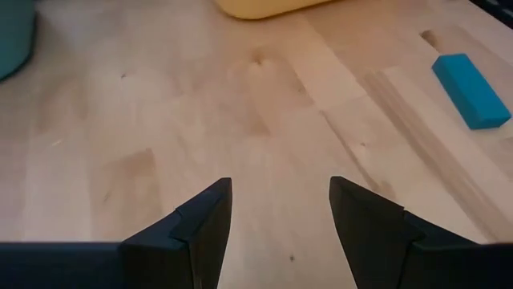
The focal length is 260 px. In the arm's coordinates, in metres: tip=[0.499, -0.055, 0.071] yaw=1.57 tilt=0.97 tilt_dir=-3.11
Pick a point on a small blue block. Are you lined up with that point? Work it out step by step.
Small blue block: pixel (485, 113)
Where the gripper would land if lowered vertically: (279, 239)
Offset right in the image: about 0.157 m
Offset up in the image: about 0.085 m
Image right, in the arm's axes = (cos(yaw), sin(yaw)) = (cos(1.57), sin(1.57)) = (0.001, 1.000)
Image up, in the arm's axes = (-sin(yaw), cos(yaw)) = (-1.000, 0.001)
Move = offset right * image right + offset up * image up = 0.157 * (0.001, 1.000) + 0.085 * (-1.000, 0.001) = (-0.085, 0.157) m
Goal = tip + move = (0.499, -0.055) + (-0.085, 0.157) = (0.414, 0.102) m
Distance to move = sqrt((-0.085)^2 + 0.157^2) = 0.179 m
Lined up (within 0.02 m)? 0.179 >= 0.02, so no
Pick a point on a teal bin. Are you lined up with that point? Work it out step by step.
Teal bin: pixel (22, 24)
Where the gripper would land if lowered vertically: (279, 239)
Offset right in the image: about -0.248 m
Offset up in the image: about 0.201 m
Image right, in the arm's axes = (cos(yaw), sin(yaw)) = (cos(1.57), sin(1.57)) = (0.001, 1.000)
Image up, in the arm's axes = (-sin(yaw), cos(yaw)) = (-1.000, 0.001)
Move = offset right * image right + offset up * image up = -0.248 * (0.001, 1.000) + 0.201 * (-1.000, 0.001) = (-0.201, -0.248) m
Goal = tip + move = (0.499, -0.055) + (-0.201, -0.248) = (0.298, -0.303) m
Distance to move = sqrt((-0.201)^2 + (-0.248)^2) = 0.319 m
Lined up (within 0.02 m)? 0.319 >= 0.02, so no
